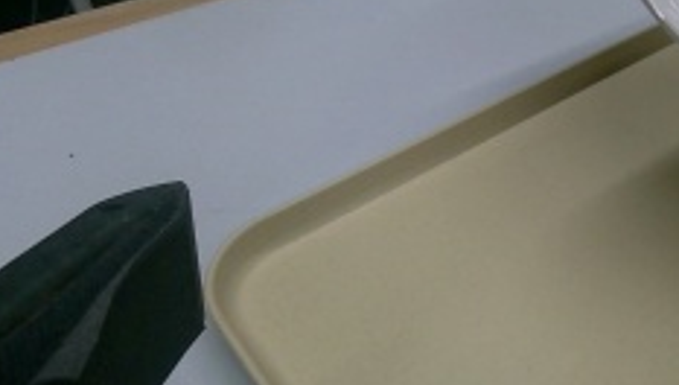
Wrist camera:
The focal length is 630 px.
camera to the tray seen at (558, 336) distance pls 20.2 centimetres
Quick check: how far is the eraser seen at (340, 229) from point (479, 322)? This image doesn't seem to have an eraser in it.
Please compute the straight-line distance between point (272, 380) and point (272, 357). 0.9 centimetres
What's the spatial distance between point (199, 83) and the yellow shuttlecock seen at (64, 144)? This image doesn't seem to have a yellow shuttlecock in it.
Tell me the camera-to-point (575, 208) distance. 24.7 centimetres
